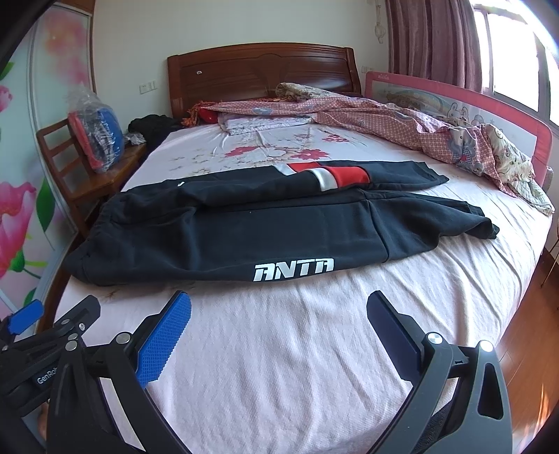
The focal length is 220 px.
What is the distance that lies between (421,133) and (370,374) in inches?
31.32

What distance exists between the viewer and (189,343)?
195 millimetres

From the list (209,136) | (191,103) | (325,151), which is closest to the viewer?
(325,151)

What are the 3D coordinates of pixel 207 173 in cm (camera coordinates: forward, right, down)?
(54.2, -19.5, -16.4)

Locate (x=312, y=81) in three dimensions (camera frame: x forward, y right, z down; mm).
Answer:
(1640, 309, -1433)

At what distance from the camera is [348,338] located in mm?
196

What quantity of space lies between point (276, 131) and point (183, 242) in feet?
2.514

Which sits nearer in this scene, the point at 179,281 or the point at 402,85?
the point at 179,281

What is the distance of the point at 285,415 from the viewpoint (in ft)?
0.459

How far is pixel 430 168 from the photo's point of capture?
51.7 centimetres

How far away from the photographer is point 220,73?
1415 mm

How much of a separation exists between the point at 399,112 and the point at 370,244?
0.823 meters

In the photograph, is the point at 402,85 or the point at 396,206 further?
the point at 402,85

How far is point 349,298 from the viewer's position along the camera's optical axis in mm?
232

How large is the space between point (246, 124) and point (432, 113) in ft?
4.320

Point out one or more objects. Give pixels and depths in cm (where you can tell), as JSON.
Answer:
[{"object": "pink bed rail", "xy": [489, 115]}, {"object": "crumpled pink quilt", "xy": [402, 122], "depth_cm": 68.5}]

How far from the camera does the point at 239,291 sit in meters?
0.247

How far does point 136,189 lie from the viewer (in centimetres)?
43.9
